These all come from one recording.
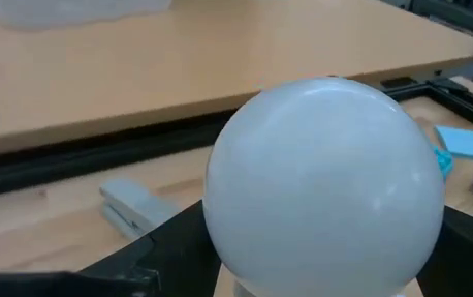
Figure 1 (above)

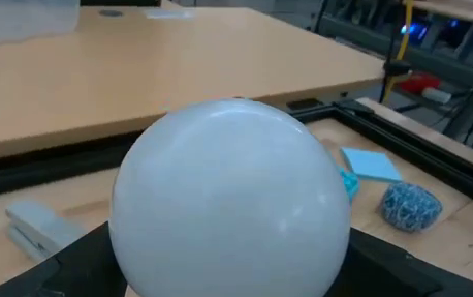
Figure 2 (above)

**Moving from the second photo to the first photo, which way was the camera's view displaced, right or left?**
Left

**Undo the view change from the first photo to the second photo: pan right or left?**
Left

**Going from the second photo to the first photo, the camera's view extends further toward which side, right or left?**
Left

